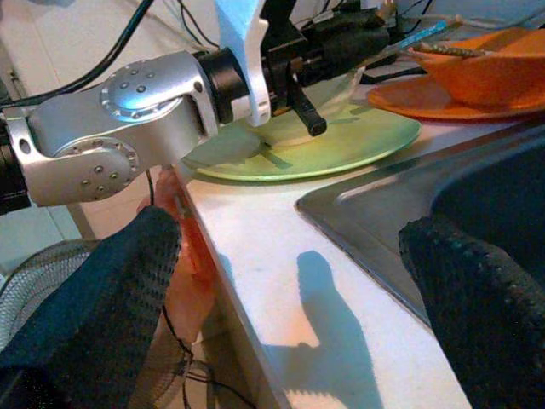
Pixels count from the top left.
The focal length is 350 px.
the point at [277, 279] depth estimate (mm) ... 183
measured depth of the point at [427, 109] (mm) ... 379
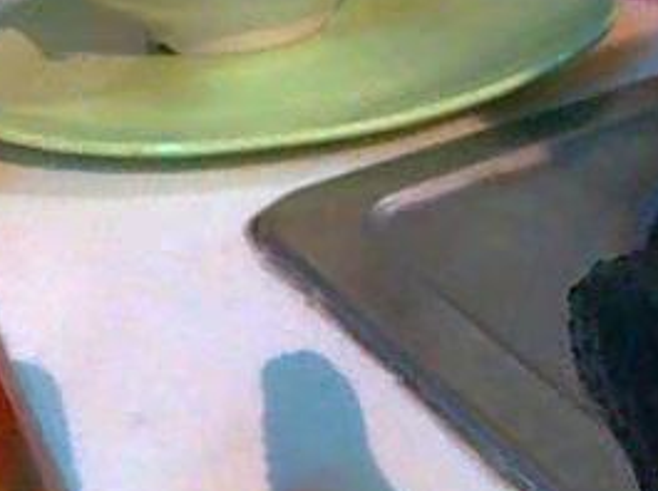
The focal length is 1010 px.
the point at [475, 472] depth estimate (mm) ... 168
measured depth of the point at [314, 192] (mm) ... 257
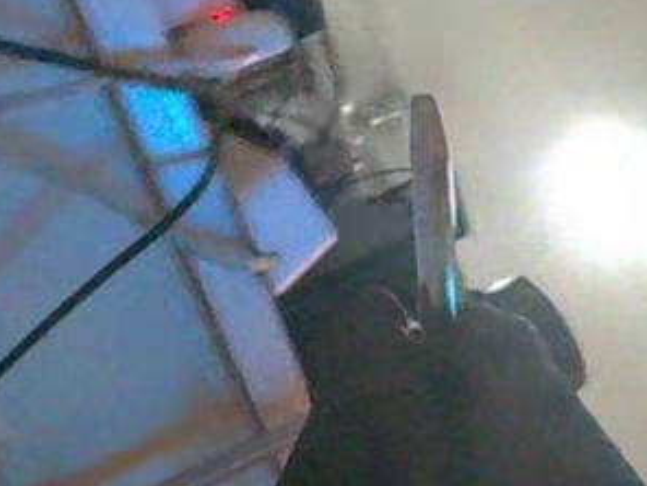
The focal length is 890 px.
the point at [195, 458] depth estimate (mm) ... 557
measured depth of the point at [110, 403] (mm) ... 527
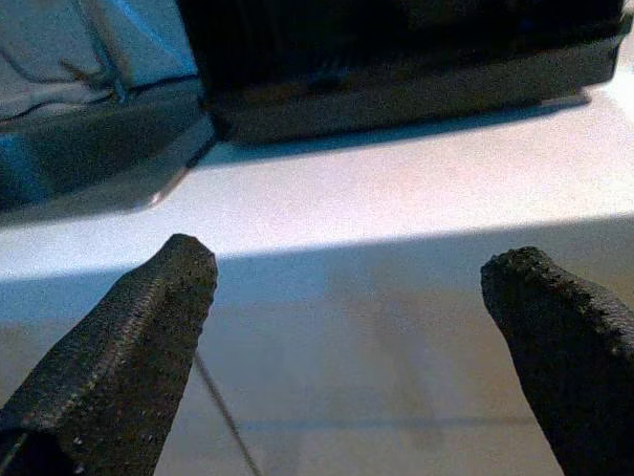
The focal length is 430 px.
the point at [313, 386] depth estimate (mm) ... 283
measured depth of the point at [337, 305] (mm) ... 232
